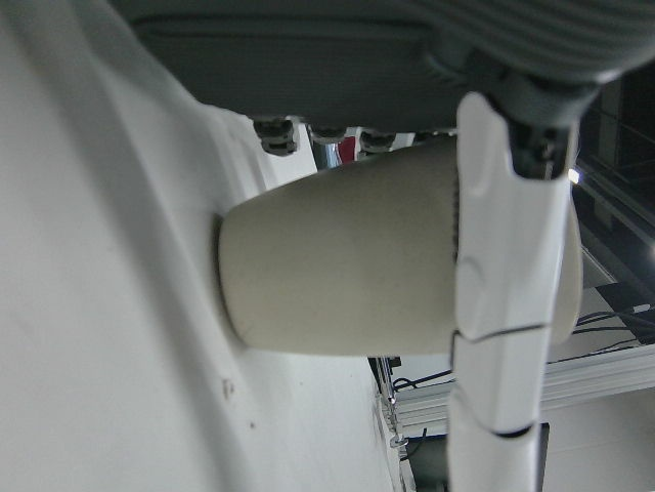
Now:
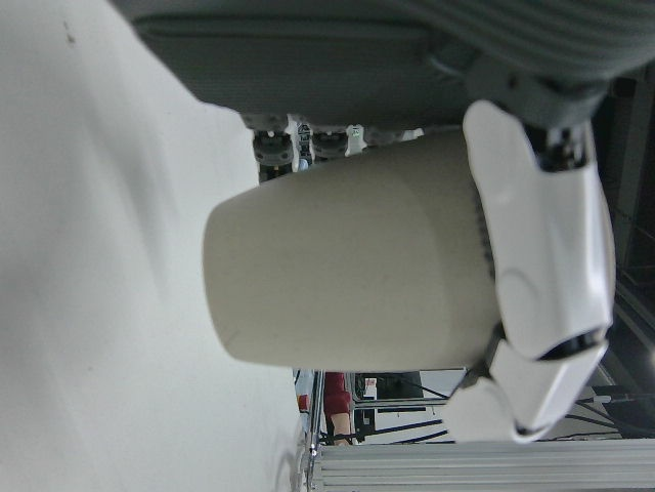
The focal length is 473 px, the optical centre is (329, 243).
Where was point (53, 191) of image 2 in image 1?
hidden
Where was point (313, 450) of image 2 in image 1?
[392, 399]
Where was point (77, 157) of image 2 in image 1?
hidden
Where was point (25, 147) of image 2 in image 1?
hidden
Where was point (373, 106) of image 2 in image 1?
on the gripper
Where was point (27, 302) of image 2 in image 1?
hidden
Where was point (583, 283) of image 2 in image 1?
moved
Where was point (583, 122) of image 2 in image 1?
on the gripper
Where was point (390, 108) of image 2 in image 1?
on the gripper
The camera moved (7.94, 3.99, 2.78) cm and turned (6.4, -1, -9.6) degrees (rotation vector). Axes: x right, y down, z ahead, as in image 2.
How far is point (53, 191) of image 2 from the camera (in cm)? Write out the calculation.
In image 1: hidden, so can't triangulate
Depth: about 19.1 cm
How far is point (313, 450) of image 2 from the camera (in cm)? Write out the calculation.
In image 1: (392, 399)
Lens distortion: small
With the camera's turn undone = (392, 399) rotated by (-6.4, 1, 9.6) degrees = (371, 470)
Parallax in x = 371 - 313 = 58 px
Pixels from centre = 371 - 329 = 42 px
Depth = (focal length * move right - pixels from centre * move ahead) / parallax = (473 * 7.94 - 42 * 2.78) / 58 = (3755.62 - 116.76) / 58 = 3638.86 / 58 = 62.7 cm
